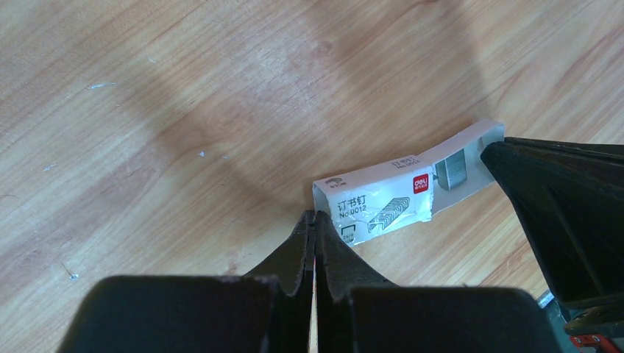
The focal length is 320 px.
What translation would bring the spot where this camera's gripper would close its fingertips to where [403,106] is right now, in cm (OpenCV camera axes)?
(4.2, -5.2, 0.2)

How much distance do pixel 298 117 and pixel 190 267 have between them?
81 millimetres

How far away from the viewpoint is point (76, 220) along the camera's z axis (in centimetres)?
11.7

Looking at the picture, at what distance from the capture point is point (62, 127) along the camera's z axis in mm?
106

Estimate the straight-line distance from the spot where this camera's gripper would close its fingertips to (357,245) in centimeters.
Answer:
3.6

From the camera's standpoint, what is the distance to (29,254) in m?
0.115

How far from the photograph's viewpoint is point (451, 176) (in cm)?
15.9

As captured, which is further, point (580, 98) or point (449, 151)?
point (580, 98)

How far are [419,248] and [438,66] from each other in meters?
0.102

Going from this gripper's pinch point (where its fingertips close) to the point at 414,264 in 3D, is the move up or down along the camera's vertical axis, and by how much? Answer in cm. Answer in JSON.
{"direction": "down", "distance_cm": 3.4}

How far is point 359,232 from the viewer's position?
0.143 meters

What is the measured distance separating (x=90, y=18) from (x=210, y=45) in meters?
0.037

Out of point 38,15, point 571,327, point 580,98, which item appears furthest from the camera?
point 580,98

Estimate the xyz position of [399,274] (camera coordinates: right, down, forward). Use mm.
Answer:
(49, 57, 189)

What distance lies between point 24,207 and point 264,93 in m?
0.094

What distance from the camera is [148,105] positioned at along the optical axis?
114 millimetres

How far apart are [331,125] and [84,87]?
0.301 ft

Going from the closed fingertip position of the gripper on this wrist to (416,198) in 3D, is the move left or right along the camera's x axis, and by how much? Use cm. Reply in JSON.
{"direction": "right", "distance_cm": 4.8}

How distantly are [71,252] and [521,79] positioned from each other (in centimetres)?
22.9

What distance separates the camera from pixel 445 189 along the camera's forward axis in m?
0.160

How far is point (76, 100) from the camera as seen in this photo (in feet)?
0.345

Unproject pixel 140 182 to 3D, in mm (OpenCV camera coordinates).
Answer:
(-68, 1, 121)

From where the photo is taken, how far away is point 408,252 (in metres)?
0.186

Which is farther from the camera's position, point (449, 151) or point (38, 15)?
point (449, 151)

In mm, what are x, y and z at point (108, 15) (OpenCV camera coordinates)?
(-67, -53, 101)

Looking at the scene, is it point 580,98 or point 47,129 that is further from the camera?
point 580,98

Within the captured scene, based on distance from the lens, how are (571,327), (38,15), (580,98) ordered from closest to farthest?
(38,15)
(571,327)
(580,98)
